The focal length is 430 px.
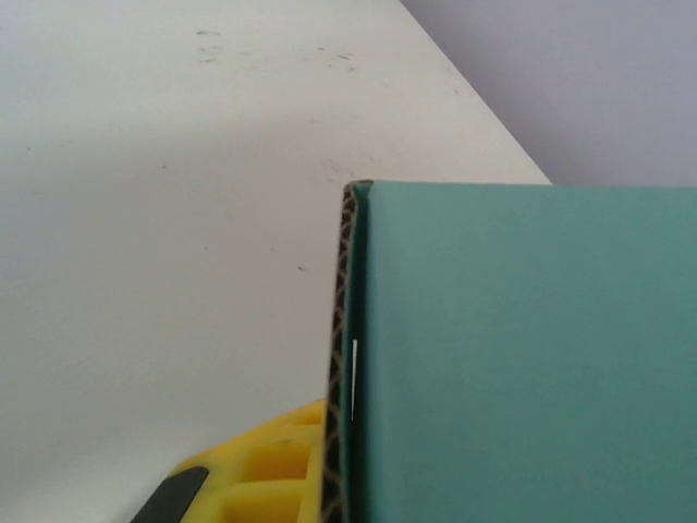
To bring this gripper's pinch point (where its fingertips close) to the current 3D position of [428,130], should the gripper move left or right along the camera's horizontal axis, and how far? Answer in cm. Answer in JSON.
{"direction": "right", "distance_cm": 8.4}

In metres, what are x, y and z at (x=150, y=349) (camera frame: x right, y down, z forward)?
(-0.083, 0.038, 0.183)

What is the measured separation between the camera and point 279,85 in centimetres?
32.9

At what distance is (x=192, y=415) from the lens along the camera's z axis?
0.587ft

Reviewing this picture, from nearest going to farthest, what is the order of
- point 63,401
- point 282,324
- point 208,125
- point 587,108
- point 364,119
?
point 63,401 < point 282,324 < point 208,125 < point 364,119 < point 587,108

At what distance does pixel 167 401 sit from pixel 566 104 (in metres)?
0.589

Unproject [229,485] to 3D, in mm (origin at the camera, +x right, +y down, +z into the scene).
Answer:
(-16, 31, 59)

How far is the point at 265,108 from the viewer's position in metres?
0.306

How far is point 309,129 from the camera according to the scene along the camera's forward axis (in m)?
0.324

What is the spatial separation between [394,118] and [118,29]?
0.238 metres

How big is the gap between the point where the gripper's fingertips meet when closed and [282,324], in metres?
0.138

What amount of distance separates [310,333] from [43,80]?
19.0 centimetres

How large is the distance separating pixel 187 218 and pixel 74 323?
77 millimetres

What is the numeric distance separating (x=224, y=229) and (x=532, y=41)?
51.7 cm

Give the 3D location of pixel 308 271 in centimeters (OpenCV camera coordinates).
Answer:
(-2.1, 0.6, 25.4)

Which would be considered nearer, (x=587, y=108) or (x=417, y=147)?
(x=417, y=147)

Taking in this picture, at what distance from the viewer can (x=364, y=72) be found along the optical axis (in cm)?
42.0

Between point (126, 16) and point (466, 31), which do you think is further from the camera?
point (466, 31)

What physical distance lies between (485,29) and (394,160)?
339 mm

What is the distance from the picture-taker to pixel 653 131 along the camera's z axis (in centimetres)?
51.6

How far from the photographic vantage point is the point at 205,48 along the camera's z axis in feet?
0.987

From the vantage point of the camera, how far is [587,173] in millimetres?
573

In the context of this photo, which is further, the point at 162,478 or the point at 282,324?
the point at 282,324

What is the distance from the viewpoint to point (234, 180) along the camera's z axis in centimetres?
25.6

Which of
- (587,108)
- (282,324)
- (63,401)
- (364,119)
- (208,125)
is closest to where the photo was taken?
(63,401)

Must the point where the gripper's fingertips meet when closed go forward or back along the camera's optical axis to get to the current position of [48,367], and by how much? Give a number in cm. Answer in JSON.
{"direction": "forward", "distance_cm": 6.6}

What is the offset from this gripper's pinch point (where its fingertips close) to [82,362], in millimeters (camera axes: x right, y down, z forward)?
(-105, 5, 73)
